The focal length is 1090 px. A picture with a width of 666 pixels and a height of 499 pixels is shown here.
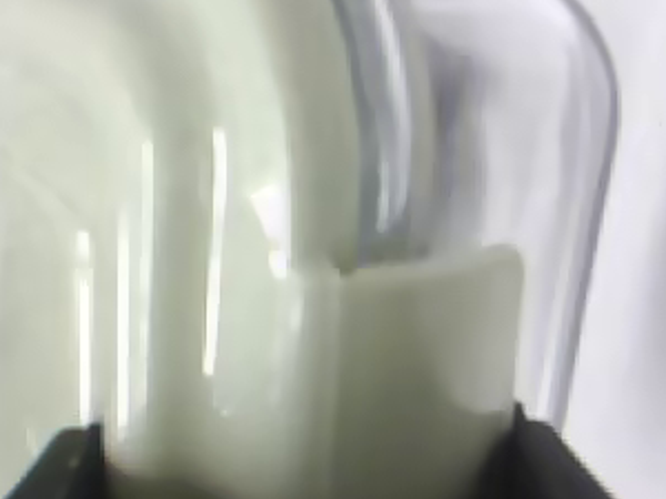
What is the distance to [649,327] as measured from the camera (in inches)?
11.12

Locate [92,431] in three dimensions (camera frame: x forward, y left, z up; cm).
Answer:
(11.0, 2.5, -1.9)

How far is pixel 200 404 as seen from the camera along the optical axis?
0.097 metres

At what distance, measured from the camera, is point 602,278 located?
0.979ft

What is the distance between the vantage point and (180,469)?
99mm

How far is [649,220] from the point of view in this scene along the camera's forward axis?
0.942 ft

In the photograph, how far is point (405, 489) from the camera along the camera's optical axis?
0.098 metres

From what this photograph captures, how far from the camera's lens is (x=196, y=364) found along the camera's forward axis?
98mm

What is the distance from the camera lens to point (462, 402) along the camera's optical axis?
0.101m

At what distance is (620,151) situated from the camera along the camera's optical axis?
29.8 cm
